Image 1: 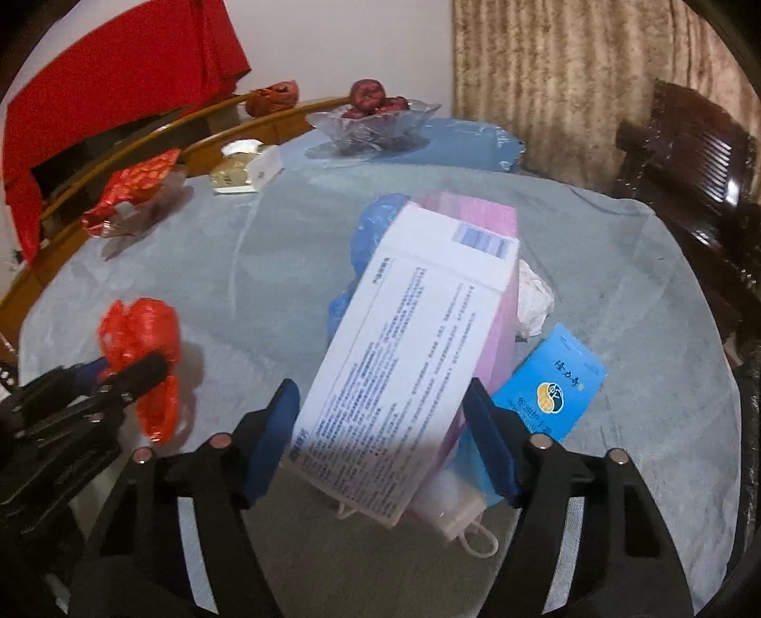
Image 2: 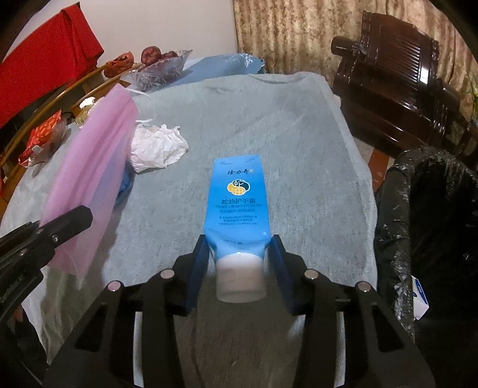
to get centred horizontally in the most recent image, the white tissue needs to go right.
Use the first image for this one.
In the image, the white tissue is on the right.
